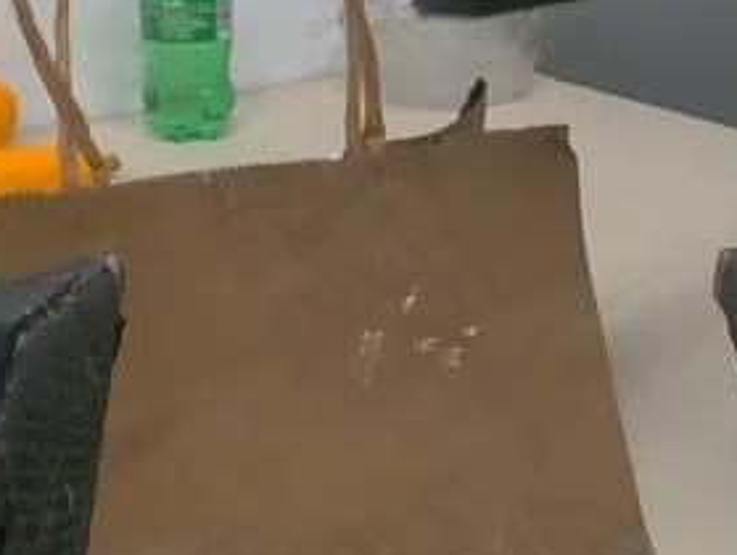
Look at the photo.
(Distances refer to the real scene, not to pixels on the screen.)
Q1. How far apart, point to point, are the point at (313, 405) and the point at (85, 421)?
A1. Close to 175 mm.

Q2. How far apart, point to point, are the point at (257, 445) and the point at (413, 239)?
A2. Close to 66 mm.

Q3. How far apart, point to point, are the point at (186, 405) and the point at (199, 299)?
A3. Close to 25 mm.

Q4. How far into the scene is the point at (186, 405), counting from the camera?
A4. The camera is 252 mm from the point at (186, 405).

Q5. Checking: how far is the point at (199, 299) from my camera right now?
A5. It's roughly 251 mm from the lens.

